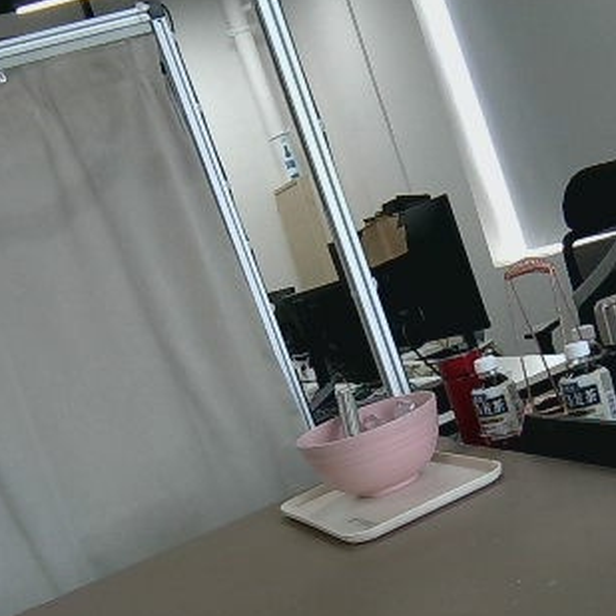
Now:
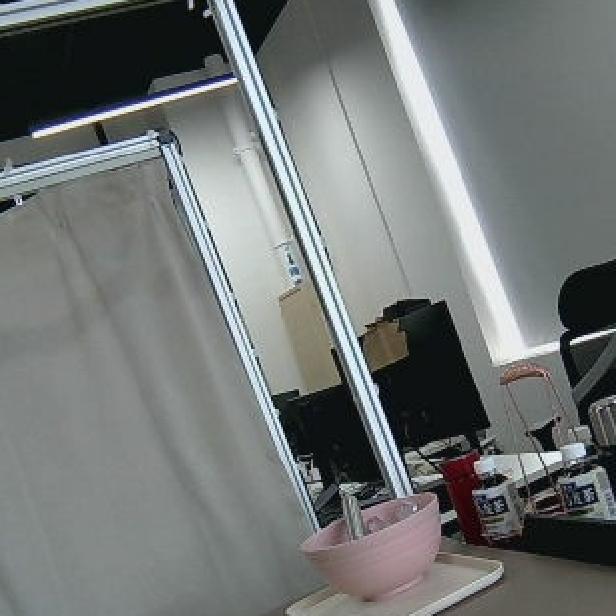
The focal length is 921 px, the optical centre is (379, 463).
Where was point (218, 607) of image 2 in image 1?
[211, 503]
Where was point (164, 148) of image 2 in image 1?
[155, 23]
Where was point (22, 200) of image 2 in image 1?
[5, 76]
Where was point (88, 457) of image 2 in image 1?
[79, 349]
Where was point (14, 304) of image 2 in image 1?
[0, 187]
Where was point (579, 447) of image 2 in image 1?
[582, 346]
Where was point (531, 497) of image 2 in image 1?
[531, 398]
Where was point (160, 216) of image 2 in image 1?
[151, 97]
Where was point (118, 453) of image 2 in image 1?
[110, 346]
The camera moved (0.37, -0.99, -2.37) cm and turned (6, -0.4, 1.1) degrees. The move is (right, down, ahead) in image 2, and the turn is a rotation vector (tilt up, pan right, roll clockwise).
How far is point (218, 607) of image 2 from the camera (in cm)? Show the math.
In image 1: (211, 503)
Lens distortion: small
Without the rotation = (211, 503) rotated by (-6, 0.4, -1.1) degrees = (218, 604)
Disparity in y = 604 - 607 = -3 px, too small to triangulate
Depth ≈ 195.9 cm
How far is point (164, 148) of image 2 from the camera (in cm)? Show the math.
In image 1: (155, 23)
Lens distortion: small
Without the rotation = (155, 23) rotated by (-6, 0.4, -1.1) degrees = (164, 141)
Disparity in y = 141 - 148 = -7 px, too small to triangulate
Depth ≈ 196.2 cm
